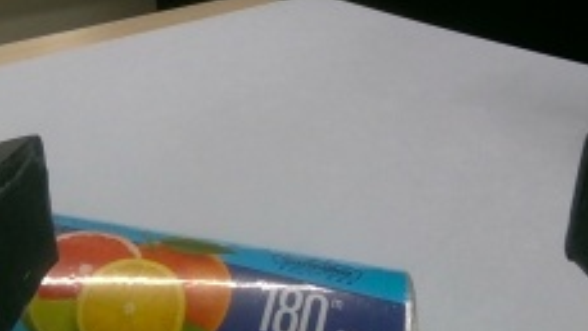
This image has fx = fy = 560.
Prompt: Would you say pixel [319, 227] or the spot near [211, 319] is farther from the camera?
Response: Pixel [319, 227].

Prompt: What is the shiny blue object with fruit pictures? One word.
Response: Can

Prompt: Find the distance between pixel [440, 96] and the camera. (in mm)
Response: 470 millimeters.

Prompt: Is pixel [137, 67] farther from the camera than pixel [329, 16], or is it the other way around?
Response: Pixel [329, 16].

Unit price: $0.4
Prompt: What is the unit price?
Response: The unit price is $0.4.

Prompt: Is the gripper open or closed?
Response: The gripper is open.

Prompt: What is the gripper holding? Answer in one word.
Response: Nothing

